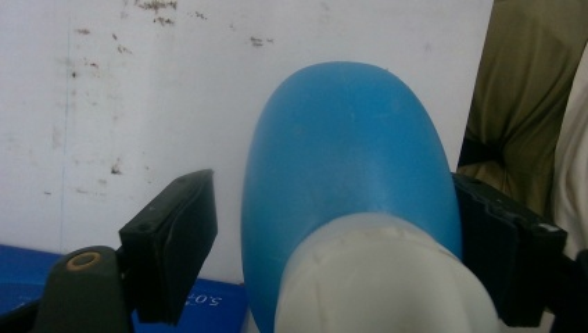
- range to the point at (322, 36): 21.7 cm.
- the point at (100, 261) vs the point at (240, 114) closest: The point at (100, 261).
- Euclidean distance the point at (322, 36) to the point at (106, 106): 16.9 cm.
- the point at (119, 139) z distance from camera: 22.7 cm.
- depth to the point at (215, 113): 22.4 cm.
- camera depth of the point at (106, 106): 22.4 cm.
